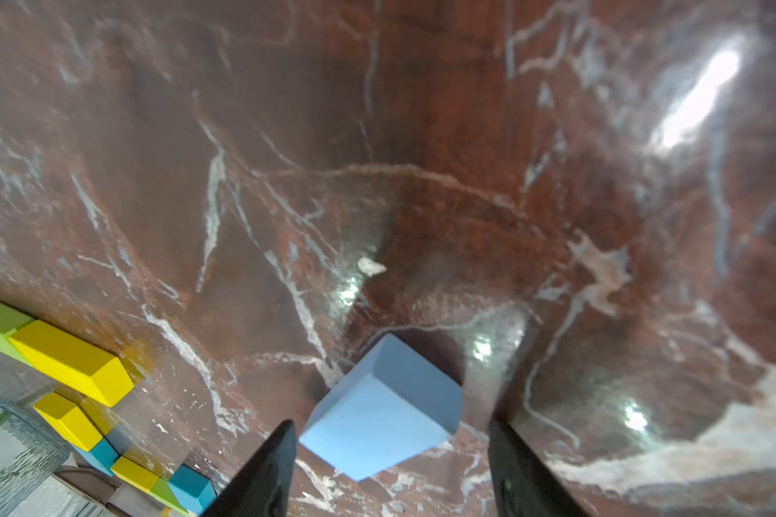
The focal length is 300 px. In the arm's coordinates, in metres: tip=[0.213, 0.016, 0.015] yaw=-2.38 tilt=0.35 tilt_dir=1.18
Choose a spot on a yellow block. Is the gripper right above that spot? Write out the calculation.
Yellow block: pixel (78, 364)
Where the gripper would land: (393, 432)
Error right in the image ≈ -0.181 m
Error up in the image ≈ -0.039 m, after correcting for the viewing angle (in raw pixels, the point is above the landing spot)
Image right, in the arm's axes = (cos(yaw), sin(yaw)) = (cos(-2.38), sin(-2.38)) = (-0.724, -0.690)
Image up, in the arm's axes = (-sin(yaw), cos(yaw)) = (0.690, -0.724)
Move = error right × image right + error up × image up = -0.181 × (-0.724, -0.690) + (-0.039) × (0.690, -0.724) = (0.104, 0.153) m
Target = tip + move = (0.213, 0.016) + (0.104, 0.153) = (0.317, 0.169) m
Length of the move = √(0.104² + 0.153²) = 0.185 m
Lined up (within 0.02 m)? 0.185 ≥ 0.02, so no
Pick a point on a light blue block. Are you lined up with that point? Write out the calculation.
Light blue block: pixel (390, 411)
Where the gripper would land: (393, 432)
Error right in the image ≈ 0.000 m
Error up in the image ≈ 0.018 m
Image right, in the arm's axes = (cos(yaw), sin(yaw)) = (cos(-2.38), sin(-2.38)) = (-0.724, -0.690)
Image up, in the arm's axes = (-sin(yaw), cos(yaw)) = (0.690, -0.724)
Move = error right × image right + error up × image up = 0.000 × (-0.724, -0.690) + 0.018 × (0.690, -0.724) = (0.012, -0.013) m
Target = tip + move = (0.213, 0.016) + (0.012, -0.013) = (0.225, 0.003) m
Length of the move = √(0.012² + (-0.013)²) = 0.018 m
Lined up (within 0.02 m)? 0.018 < 0.02, so yes
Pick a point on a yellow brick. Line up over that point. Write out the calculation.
Yellow brick: pixel (127, 469)
Where the gripper would land: (393, 432)
Error right in the image ≈ -0.295 m
Error up in the image ≈ -0.251 m
Image right, in the arm's axes = (cos(yaw), sin(yaw)) = (cos(-2.38), sin(-2.38)) = (-0.724, -0.690)
Image up, in the arm's axes = (-sin(yaw), cos(yaw)) = (0.690, -0.724)
Move = error right × image right + error up × image up = -0.295 × (-0.724, -0.690) + (-0.251) × (0.690, -0.724) = (0.040, 0.385) m
Target = tip + move = (0.213, 0.016) + (0.040, 0.385) = (0.253, 0.401) m
Length of the move = √(0.040² + 0.385²) = 0.387 m
Lined up already (within 0.02 m)? 0.387 ≥ 0.02, so no
